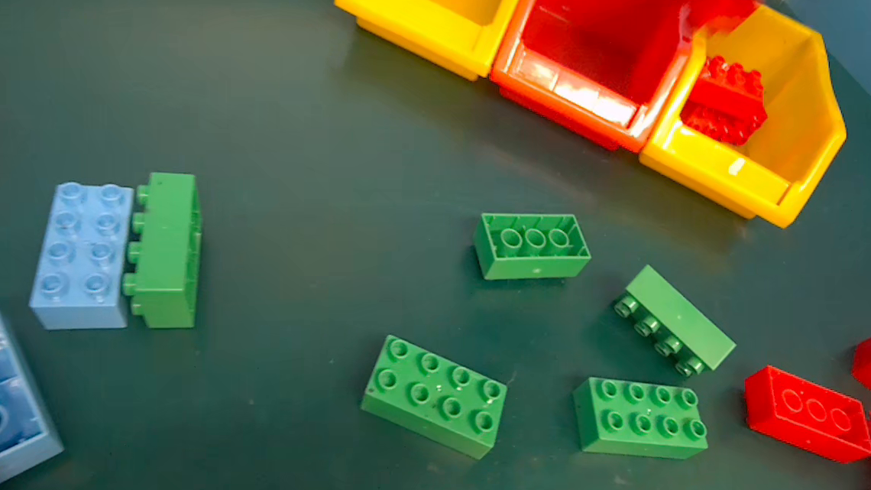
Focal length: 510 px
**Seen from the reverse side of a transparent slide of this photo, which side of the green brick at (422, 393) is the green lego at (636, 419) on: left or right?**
left

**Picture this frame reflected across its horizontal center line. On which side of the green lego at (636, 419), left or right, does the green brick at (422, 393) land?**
left

